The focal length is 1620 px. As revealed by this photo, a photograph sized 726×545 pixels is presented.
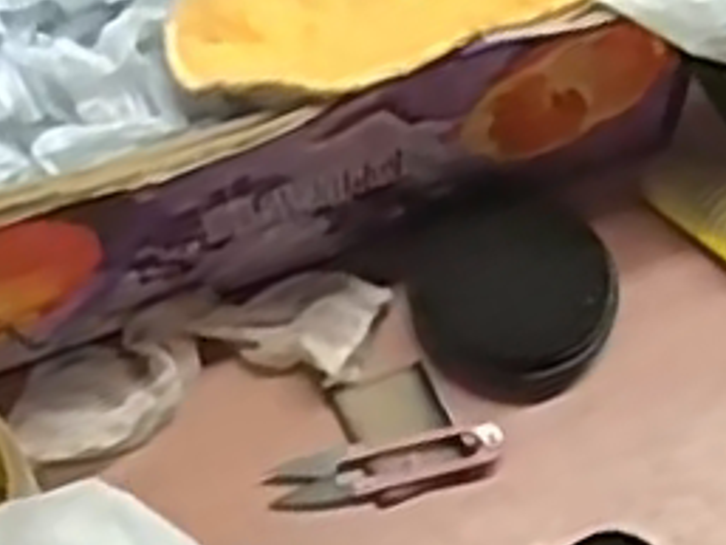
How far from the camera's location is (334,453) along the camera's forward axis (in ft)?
2.35

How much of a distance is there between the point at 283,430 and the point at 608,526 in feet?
0.49

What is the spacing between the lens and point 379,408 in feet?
2.38

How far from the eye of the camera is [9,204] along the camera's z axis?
62.4 centimetres

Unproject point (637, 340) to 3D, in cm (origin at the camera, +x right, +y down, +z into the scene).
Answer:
(12.6, 3.1, 73.9)

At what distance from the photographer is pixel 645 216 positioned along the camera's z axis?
0.77 m

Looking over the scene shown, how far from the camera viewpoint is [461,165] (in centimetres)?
74.3

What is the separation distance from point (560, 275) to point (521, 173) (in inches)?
2.02

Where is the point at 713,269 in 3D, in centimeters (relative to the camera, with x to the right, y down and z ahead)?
(16.6, -0.2, 76.2)

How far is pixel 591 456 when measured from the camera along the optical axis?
0.71 metres

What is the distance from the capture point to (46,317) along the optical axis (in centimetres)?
70.8

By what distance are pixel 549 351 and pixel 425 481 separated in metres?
0.08

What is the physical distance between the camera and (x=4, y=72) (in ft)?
2.06

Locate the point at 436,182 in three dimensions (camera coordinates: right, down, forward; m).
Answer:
(0.033, -0.041, 0.733)

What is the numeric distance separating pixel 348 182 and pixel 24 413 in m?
0.18

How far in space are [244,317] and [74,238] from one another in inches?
3.72

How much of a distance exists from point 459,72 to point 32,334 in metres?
0.22

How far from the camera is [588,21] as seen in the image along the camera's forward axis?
662 mm
